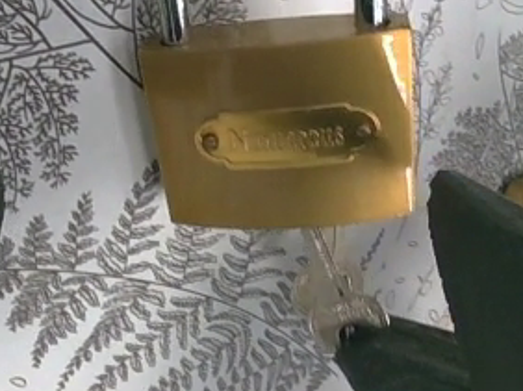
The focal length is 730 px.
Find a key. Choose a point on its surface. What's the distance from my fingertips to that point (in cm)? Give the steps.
Where the fingertips would meet: at (212, 187), depth ≈ 14.9 cm
Key: at (334, 304), depth ≈ 17.8 cm
Forward = object depth - fingertip depth = 17.8 - 14.9 = 2.9 cm
Right of the fingertips ≈ 3.0 cm
Down from the fingertips ≈ 3.2 cm
Distance = √(forward² + right² + down²) = √(2.9² + 3.0² + 3.2²) = 5.3 cm
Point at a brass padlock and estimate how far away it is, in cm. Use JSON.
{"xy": [280, 115], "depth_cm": 15.1}
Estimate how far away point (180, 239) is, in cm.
19.2
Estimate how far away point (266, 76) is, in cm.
14.8
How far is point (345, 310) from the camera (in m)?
0.178
